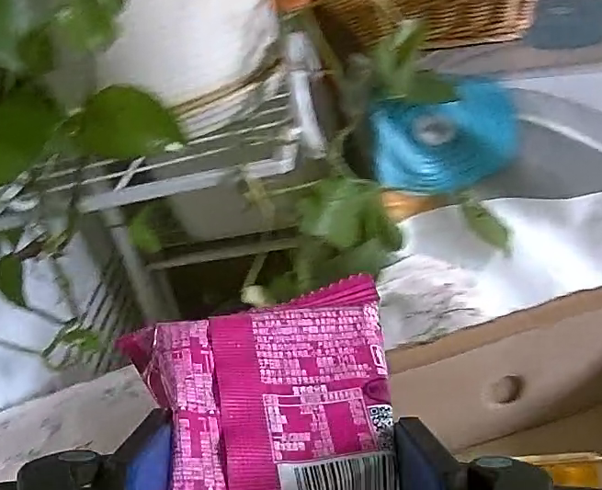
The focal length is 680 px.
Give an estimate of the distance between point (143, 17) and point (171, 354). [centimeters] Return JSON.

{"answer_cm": 30}

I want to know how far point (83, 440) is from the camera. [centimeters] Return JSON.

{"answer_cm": 47}

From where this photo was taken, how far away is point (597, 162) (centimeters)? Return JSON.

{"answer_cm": 48}

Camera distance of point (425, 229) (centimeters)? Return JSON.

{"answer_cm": 53}

